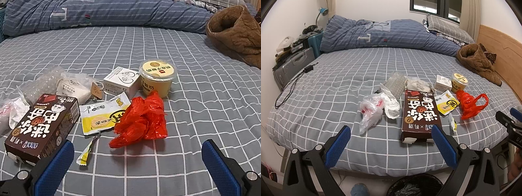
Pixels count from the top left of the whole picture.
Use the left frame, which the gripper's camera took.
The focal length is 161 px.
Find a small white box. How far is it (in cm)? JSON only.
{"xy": [121, 83], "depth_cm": 35.0}
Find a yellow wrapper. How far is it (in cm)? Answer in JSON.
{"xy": [101, 119], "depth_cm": 30.8}
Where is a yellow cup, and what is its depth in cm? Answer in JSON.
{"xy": [157, 77], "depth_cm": 32.9}
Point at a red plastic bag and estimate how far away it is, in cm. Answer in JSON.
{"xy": [143, 123], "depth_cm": 23.1}
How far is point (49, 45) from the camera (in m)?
0.674
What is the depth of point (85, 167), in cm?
22.4
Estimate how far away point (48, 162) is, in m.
0.080
